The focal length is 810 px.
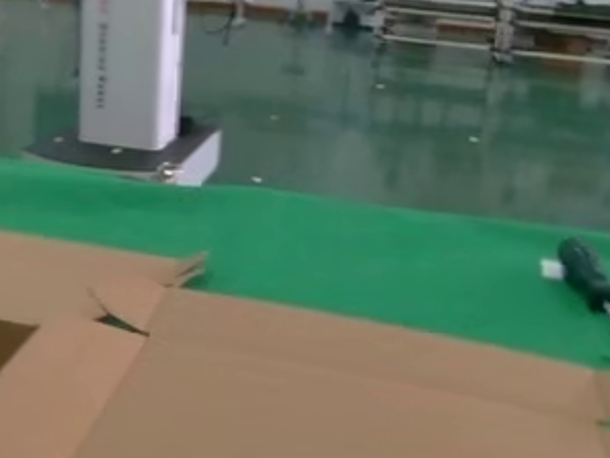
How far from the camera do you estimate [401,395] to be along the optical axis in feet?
1.563

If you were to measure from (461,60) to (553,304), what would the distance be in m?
5.478

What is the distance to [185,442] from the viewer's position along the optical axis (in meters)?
0.398

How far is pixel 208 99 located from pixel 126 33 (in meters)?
1.927

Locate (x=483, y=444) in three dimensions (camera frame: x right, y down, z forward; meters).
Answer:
(0.091, 0.111, 0.433)

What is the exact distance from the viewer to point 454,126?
4315 millimetres

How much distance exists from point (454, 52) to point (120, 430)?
5.988m

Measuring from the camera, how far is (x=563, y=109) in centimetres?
483.2

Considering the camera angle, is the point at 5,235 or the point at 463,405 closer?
the point at 463,405

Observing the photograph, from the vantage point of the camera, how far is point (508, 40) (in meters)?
6.046

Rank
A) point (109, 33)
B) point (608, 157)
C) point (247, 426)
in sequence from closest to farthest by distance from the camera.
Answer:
point (247, 426) → point (109, 33) → point (608, 157)

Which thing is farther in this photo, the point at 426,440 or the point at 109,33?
the point at 109,33

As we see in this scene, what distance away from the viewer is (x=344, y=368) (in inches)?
19.66

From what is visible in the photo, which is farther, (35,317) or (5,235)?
(5,235)

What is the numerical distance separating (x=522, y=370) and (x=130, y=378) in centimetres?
24.5

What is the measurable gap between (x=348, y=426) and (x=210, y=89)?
4.335 metres

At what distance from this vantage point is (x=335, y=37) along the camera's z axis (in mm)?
6279

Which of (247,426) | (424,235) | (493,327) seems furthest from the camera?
(424,235)

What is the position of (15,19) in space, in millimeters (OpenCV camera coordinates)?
(-2253, -1628, 6003)

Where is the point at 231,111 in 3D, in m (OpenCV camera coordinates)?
(-0.394, -0.619, 4.210)

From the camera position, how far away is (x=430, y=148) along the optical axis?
391.7 centimetres

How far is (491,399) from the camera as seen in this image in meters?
0.482

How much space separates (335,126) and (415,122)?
0.481 meters
